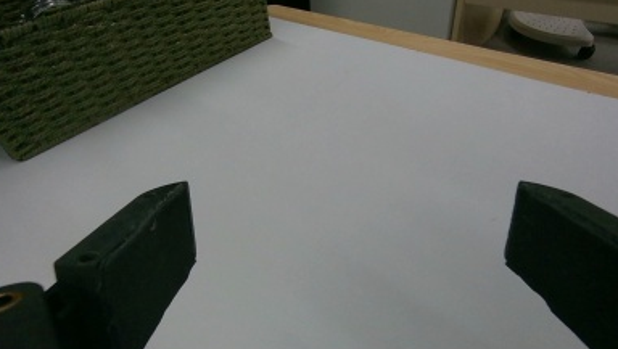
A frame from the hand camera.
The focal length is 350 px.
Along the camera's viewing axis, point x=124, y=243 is 0.069 m out.
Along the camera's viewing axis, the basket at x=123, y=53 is 0.404 m out.
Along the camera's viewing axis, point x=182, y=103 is 0.433 m out.
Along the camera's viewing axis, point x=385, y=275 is 0.235 m out.
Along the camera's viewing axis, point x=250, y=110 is 0.405 m out.
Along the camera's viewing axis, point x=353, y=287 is 0.231 m out.
